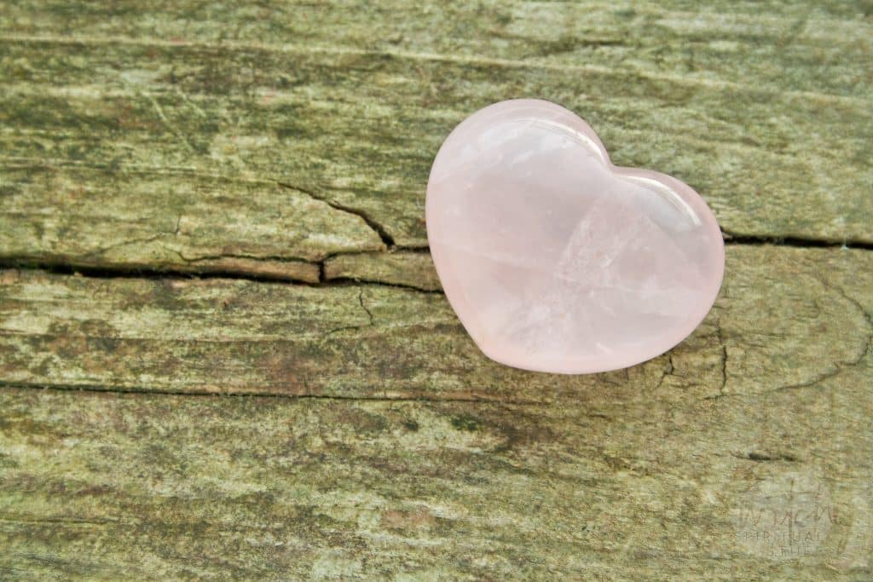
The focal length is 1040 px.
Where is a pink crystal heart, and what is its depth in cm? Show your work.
Position in the image: (565, 244)
Opposite edges: (434, 162), (696, 325)
Size in the image = sqrt((696 - 434)^2 + (325 - 162)^2) = 309 px
Physical size: about 4.4 cm
Depth = focal length * physical size / size in the image = 1040 * 4.4 / 309 = 14.8 cm
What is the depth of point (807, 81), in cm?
16.6
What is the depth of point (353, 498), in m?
0.16
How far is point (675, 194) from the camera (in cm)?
15.0
